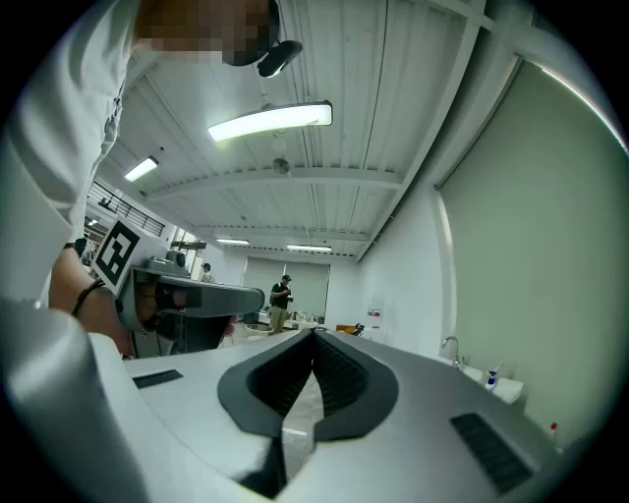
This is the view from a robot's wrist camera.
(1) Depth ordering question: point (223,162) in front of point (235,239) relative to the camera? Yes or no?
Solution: Yes.
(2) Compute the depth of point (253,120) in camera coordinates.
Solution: 0.96 meters.
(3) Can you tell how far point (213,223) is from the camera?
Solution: 3.91 meters.
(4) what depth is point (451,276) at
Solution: 1.07 meters.
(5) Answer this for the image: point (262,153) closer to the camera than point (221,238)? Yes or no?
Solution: Yes.
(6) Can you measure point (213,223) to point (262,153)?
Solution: 3.33 meters.
